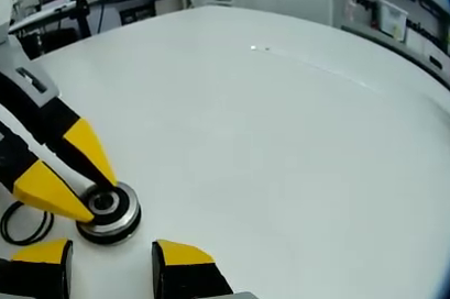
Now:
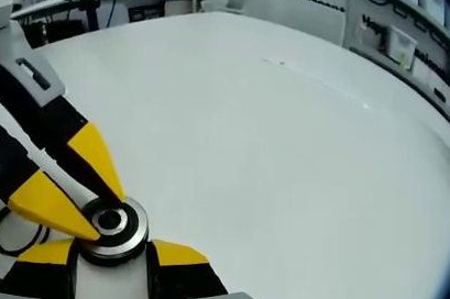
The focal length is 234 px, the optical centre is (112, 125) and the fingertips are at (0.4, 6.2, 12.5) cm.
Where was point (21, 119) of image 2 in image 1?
[23, 119]
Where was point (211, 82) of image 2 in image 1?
[199, 75]
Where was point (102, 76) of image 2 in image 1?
[96, 79]
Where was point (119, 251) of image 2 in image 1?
[112, 228]
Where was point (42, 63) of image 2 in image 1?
[39, 70]
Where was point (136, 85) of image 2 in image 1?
[128, 84]
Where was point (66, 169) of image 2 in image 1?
[64, 160]
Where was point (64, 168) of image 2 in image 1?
[62, 159]
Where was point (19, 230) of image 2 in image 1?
[26, 221]
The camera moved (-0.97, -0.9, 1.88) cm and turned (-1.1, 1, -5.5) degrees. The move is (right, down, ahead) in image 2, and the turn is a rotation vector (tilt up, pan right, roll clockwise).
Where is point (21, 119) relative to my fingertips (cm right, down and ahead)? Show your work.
Match in image 1: (23, 119)
Lens distortion: small
With the camera's turn undone = (23, 119) rotated by (1.1, -1, 5.5) degrees = (19, 106)
Parallax in y = 106 - 119 = -13 px
Pixels from centre = 106 - 125 = -19 px
Depth = (focal length * move down - pixels from centre * move ahead) / parallax = (234 * (-0.9) - (-19) * 1.88) / (-13) = (-210.6 - (-35.72)) / (-13) = -174.88 / (-13) = 13.5 cm
Right of the camera: about -5.6 cm
Down from the camera: about -0.4 cm
From the fingertips = (right, down, depth) - fingertips = (-5.6, -0.4, 13.5) - (0.4, 6.2, 12.5) = (-6.0, -6.6, 1.0) cm
If I closed now, would that point be between the fingertips? no
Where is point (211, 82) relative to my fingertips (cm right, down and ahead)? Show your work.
Match in image 1: (199, 75)
Lens distortion: too large to triangulate
Estimated depth: about 29.2 cm
Right of the camera: about 13.4 cm
Down from the camera: about -5.8 cm
From the fingertips = (right, down, depth) - fingertips = (13.4, -5.8, 29.2) - (0.4, 6.2, 12.5) = (13.0, -12.0, 16.7) cm
If I closed now, would that point be between the fingertips? no
